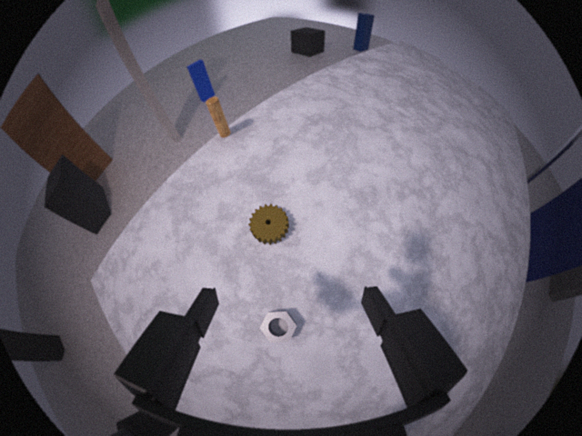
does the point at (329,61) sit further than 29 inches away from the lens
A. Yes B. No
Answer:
A
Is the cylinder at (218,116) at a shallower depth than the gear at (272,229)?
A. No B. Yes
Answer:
A
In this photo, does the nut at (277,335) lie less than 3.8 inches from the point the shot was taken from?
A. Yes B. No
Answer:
B
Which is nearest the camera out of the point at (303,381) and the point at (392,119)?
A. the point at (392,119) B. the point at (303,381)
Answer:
B
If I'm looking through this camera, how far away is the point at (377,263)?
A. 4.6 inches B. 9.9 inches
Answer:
B
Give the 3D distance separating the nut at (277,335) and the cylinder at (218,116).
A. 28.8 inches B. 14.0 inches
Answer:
B
